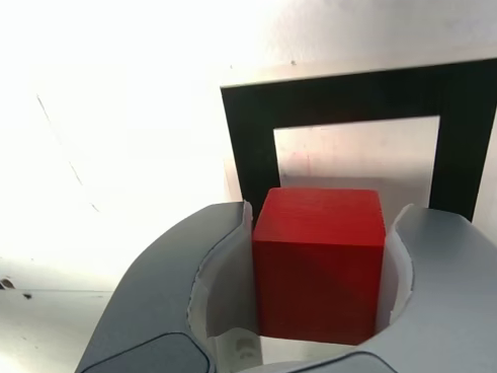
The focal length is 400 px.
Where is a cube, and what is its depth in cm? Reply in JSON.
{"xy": [318, 264], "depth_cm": 11.5}
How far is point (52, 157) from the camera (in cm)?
18.3
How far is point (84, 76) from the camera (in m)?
0.16
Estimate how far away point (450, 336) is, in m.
0.07
